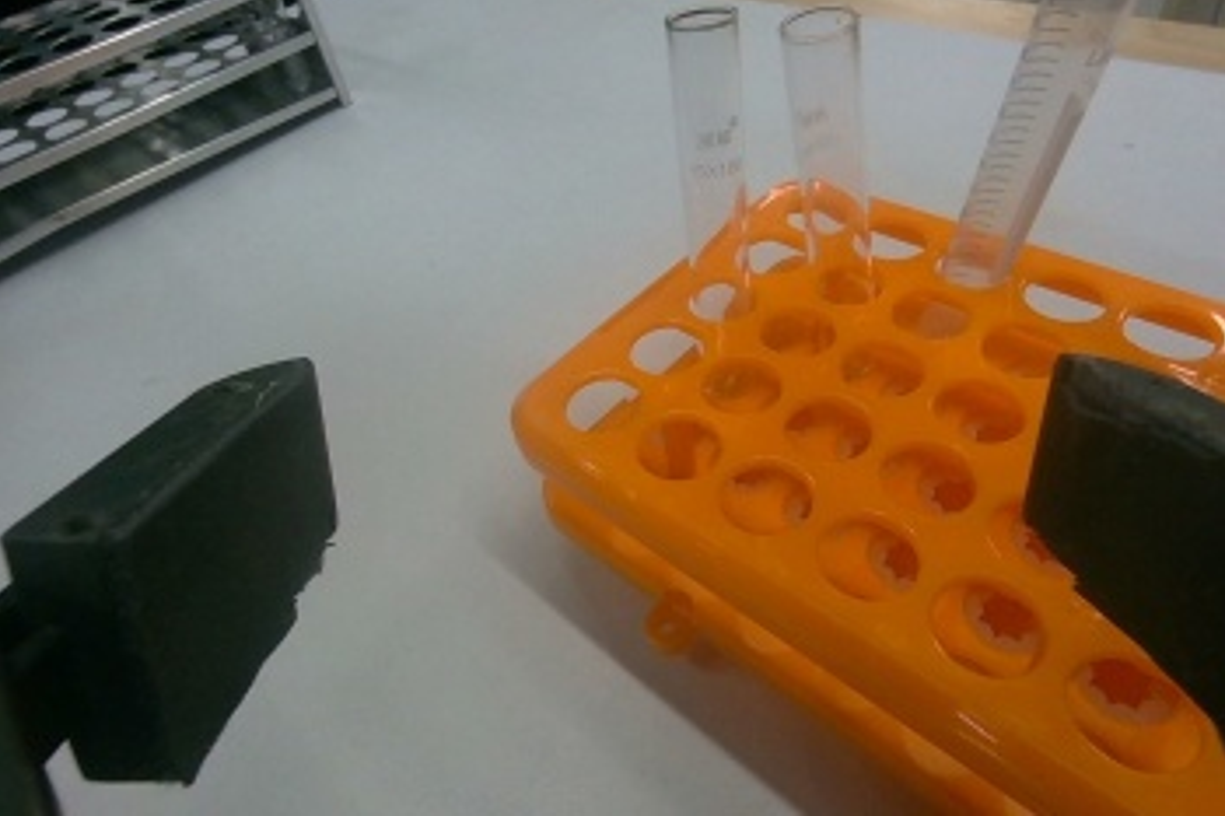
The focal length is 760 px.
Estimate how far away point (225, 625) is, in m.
0.07
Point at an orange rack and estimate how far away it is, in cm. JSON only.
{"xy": [778, 439], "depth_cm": 16.0}
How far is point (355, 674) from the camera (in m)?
0.19
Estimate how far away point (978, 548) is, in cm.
13.6
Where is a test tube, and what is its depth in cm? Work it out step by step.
Location: (820, 50)
Edge pixels: (795, 133), (862, 131)
Size in pixels = sqrt((862 - 795)**2 + (133 - 131)**2) = 67 px
Actual size ~ 1.4 cm
Distance from the camera = focal length * actual size / size in pixels = 760 * 1.4 / 67 = 15.9 cm
